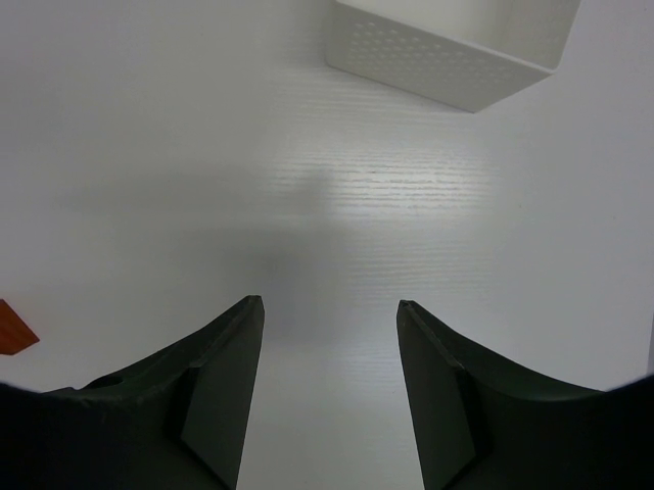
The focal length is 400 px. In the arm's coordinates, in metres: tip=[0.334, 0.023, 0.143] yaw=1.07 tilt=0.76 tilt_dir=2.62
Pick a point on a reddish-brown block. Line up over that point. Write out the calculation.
Reddish-brown block: at (16, 337)
Spot straight below the gripper: (324, 258)
Offset right in the picture: about -0.228 m
Offset up in the picture: about -0.056 m
Picture right, in the arm's axes = (cos(yaw), sin(yaw)) = (cos(1.07), sin(1.07)) = (0.480, 0.877)
Picture up, in the arm's axes = (-sin(yaw), cos(yaw)) = (-0.877, 0.480)
Move = offset right * picture right + offset up * picture up = -0.228 * (0.480, 0.877) + (-0.056) * (-0.877, 0.480) = (-0.060, -0.227) m
New position = tip + move = (0.334, 0.023) + (-0.060, -0.227) = (0.274, -0.204) m
Distance to move = sqrt((-0.060)^2 + (-0.227)^2) = 0.235 m
Lined up before moving (within 0.02 m)? 0.235 >= 0.02, so no
